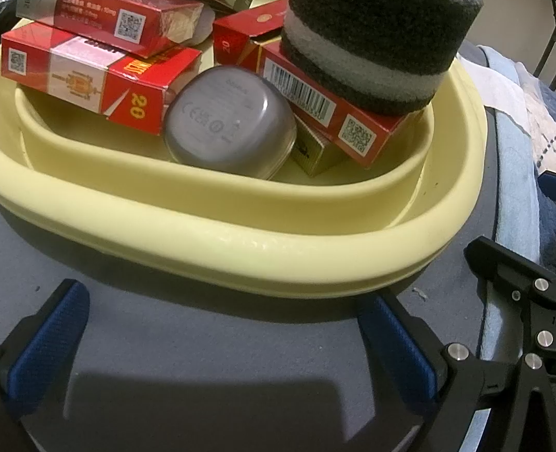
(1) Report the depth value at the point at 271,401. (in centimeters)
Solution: Approx. 9.6 centimeters.
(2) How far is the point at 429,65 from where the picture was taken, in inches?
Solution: Approx. 3.3 inches.
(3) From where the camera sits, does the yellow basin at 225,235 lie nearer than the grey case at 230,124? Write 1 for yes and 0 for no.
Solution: 1
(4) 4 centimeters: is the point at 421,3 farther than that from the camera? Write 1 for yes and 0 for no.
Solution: 1
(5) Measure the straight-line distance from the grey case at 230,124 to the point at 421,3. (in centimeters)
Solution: Approx. 7.4 centimeters.
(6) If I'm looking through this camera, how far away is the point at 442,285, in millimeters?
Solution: Approx. 125 millimeters.
